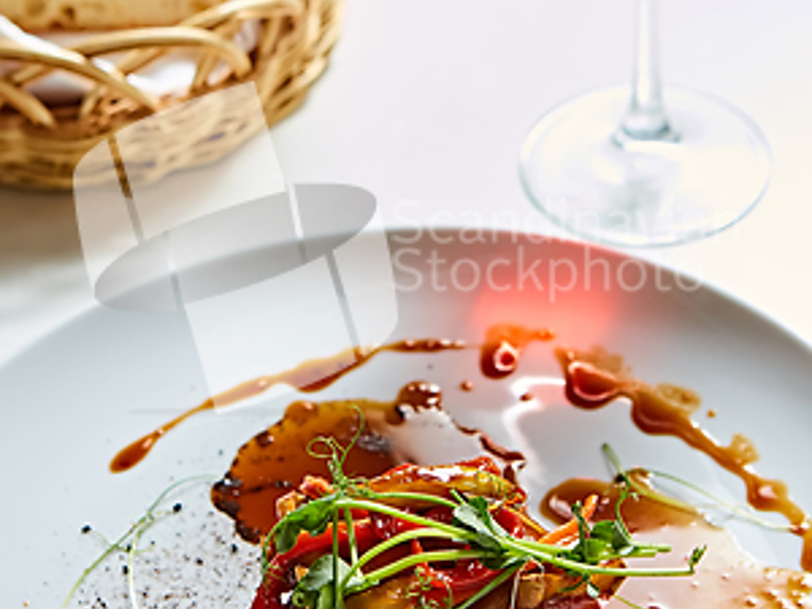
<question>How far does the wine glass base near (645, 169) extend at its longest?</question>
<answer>81 mm</answer>
